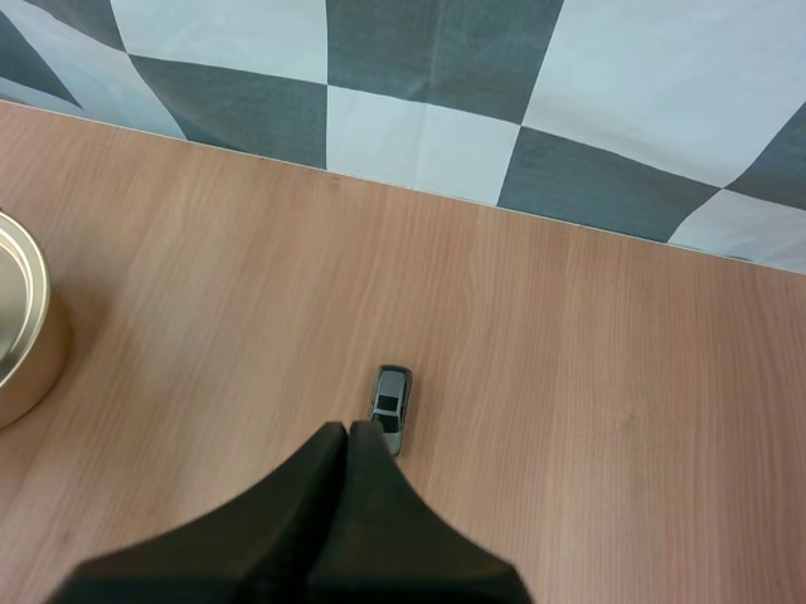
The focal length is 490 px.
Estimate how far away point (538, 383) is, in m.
0.38
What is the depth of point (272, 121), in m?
0.42
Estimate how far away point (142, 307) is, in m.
0.38
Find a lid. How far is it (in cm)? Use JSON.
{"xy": [23, 271], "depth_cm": 31.8}
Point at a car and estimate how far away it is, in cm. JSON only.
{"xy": [393, 384], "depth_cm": 35.0}
